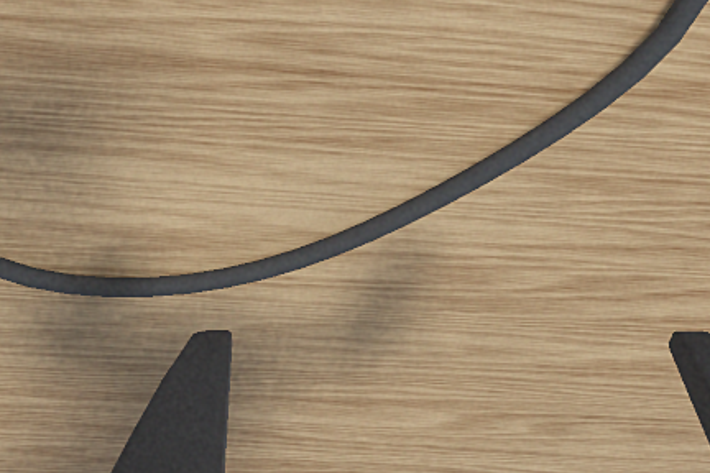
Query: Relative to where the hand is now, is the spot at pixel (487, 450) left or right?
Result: Right
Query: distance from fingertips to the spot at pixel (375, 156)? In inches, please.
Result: 3.6in
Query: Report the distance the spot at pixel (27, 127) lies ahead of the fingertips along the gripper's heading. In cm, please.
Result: 8.4cm
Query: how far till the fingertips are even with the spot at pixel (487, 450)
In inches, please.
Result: 3.7in
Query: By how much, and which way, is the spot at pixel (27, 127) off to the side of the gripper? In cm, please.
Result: Left by 9.6cm
